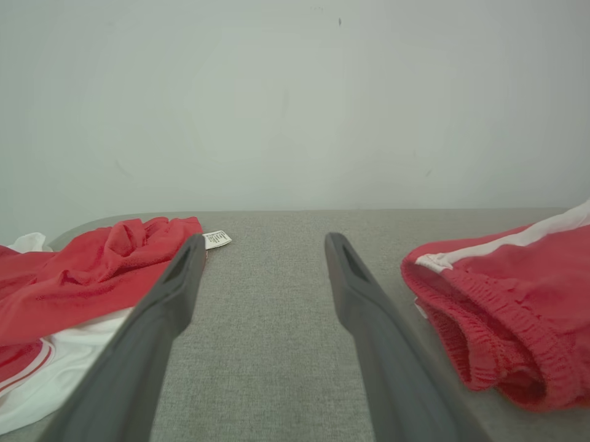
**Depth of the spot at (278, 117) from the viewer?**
52.2 centimeters

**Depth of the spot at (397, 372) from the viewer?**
6.5 centimeters

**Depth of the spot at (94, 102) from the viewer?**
49.1 centimeters

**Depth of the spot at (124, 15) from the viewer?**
44.2 centimeters

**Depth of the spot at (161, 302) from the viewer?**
7.4 centimeters

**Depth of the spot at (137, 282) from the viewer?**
23.2 centimeters

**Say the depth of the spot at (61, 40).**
44.8 centimeters

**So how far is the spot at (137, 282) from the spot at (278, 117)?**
38.2 centimeters

